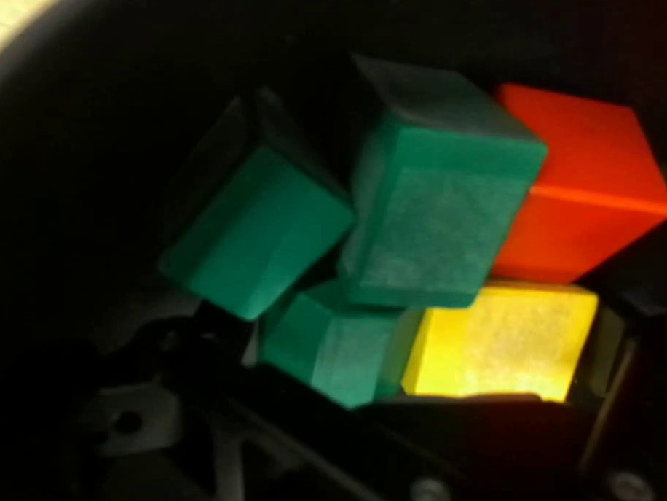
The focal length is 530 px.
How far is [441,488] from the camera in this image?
6.9 cm

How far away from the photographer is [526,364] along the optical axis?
0.468 ft

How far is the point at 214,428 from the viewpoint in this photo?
9.8 cm

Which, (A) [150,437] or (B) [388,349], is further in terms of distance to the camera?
(B) [388,349]

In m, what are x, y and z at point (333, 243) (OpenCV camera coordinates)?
(0.000, -0.001, 0.119)

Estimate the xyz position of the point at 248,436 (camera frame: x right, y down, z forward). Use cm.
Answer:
(-1.5, 3.2, 9.2)

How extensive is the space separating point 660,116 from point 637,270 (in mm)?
44

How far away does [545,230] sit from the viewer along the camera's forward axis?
12.8cm

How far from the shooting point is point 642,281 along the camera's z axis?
15.9 centimetres

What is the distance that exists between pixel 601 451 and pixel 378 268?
0.056 meters

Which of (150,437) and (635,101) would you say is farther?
(635,101)

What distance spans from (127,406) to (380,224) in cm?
6.4

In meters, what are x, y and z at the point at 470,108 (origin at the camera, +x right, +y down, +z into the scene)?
(0.030, -0.031, 0.119)

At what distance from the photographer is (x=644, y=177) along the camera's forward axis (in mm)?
128

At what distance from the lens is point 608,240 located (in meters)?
0.132

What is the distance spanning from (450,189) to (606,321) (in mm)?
56

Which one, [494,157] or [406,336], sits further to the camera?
[406,336]

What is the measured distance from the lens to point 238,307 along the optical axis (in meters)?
0.121

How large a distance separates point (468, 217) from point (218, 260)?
0.055 metres

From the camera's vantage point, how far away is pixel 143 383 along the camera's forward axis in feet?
0.354

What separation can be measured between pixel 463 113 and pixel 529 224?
3.1 cm
